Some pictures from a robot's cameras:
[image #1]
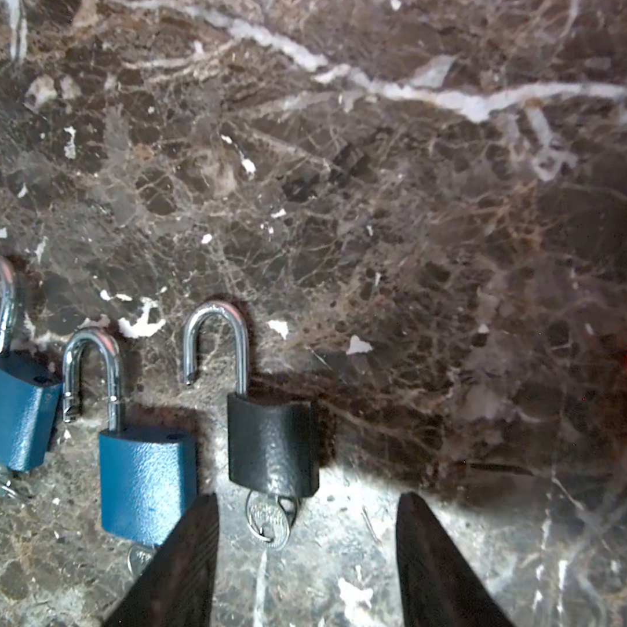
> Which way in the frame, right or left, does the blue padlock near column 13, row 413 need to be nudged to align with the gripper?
right
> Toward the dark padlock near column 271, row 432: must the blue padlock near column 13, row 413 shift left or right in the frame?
right
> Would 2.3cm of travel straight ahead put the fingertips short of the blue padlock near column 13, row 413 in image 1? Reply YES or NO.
YES
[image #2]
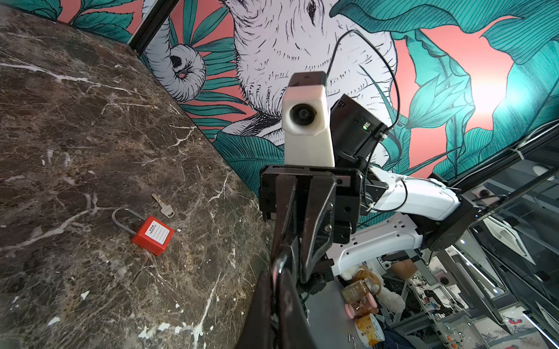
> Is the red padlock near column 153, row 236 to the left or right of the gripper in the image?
left
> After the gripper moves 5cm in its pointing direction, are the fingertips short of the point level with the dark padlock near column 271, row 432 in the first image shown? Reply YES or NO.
NO
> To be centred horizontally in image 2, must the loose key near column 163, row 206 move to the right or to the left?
right
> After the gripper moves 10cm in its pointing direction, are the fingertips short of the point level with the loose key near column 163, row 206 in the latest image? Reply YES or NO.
YES
